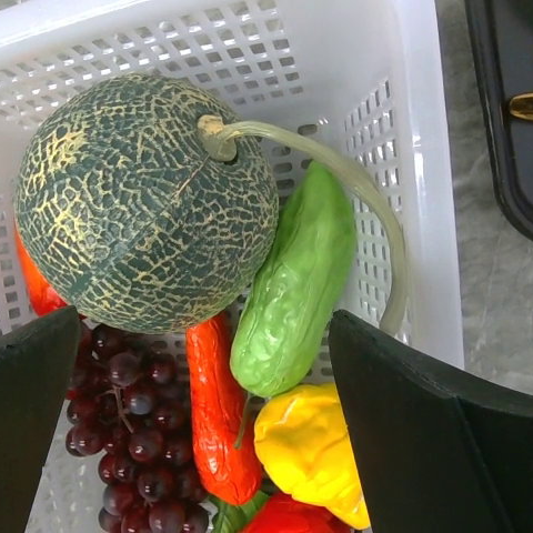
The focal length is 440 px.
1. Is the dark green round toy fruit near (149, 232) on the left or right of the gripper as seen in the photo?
left
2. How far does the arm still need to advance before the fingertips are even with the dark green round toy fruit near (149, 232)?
2.7 cm
